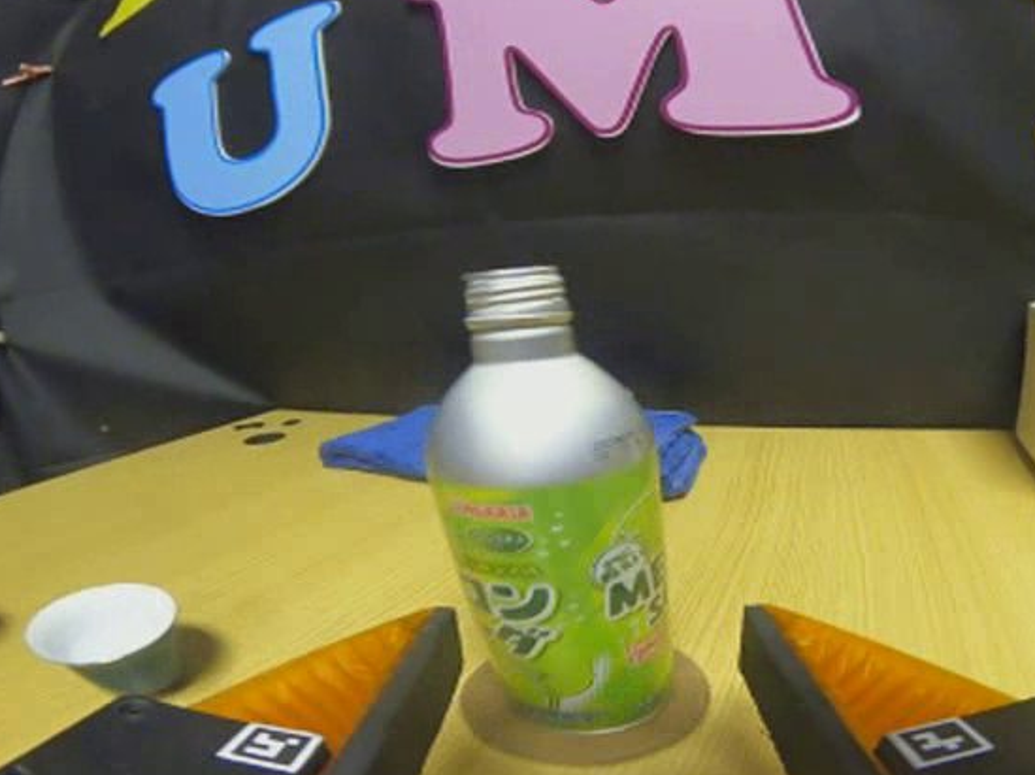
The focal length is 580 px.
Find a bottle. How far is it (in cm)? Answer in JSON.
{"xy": [551, 517], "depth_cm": 14.1}
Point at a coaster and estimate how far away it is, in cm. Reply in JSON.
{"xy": [498, 723], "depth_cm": 18.6}
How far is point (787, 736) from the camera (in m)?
0.100
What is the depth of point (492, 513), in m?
0.142
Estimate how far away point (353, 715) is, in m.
0.087
